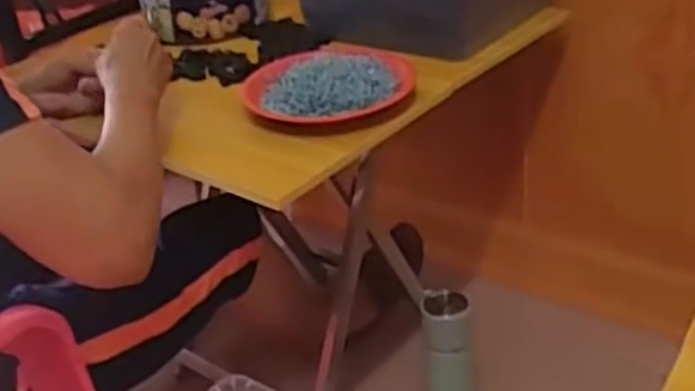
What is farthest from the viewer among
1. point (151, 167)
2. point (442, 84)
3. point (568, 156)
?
point (568, 156)

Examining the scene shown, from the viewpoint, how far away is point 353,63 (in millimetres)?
998

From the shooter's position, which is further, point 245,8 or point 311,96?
point 245,8

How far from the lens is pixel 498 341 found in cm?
130.6

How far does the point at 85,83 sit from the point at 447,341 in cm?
56.8

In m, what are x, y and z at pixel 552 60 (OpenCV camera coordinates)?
(0.321, -0.212, 1.353)

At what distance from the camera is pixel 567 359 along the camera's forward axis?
1.269 metres

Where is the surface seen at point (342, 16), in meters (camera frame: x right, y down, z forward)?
(-0.006, -0.238, 1.141)

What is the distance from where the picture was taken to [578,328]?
127.2 cm

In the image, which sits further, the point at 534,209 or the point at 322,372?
the point at 534,209

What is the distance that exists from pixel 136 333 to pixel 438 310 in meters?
0.424

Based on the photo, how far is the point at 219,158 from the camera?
91.6 cm

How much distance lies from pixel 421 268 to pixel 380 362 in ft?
0.589

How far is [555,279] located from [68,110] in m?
0.797

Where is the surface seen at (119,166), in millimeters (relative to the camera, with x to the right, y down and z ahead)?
(-197, -25, 742)

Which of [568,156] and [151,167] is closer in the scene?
[151,167]

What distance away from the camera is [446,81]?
102.7 centimetres

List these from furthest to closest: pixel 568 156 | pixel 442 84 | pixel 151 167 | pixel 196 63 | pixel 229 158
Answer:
1. pixel 568 156
2. pixel 196 63
3. pixel 442 84
4. pixel 229 158
5. pixel 151 167

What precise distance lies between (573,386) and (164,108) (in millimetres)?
710

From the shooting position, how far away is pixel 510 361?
1.295 metres

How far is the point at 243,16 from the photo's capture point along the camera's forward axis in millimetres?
1239

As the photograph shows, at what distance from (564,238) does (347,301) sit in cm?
39.4
